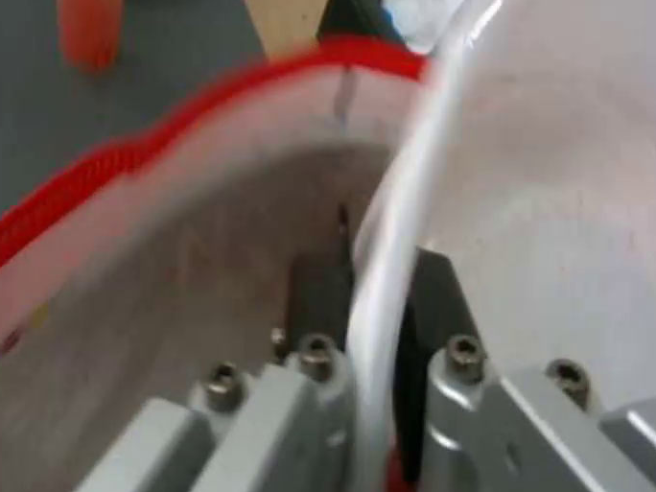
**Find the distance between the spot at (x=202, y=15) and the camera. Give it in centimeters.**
Somewhere near 66.5 cm.

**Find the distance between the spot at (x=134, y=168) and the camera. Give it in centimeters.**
Somewhere near 16.5 cm.

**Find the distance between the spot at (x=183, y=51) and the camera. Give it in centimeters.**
Somewhere near 60.6 cm.

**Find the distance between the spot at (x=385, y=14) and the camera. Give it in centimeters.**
Somewhere near 68.6 cm.

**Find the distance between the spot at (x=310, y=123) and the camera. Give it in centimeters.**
Somewhere near 16.8 cm.

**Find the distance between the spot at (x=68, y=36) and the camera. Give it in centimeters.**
Somewhere near 48.2 cm.

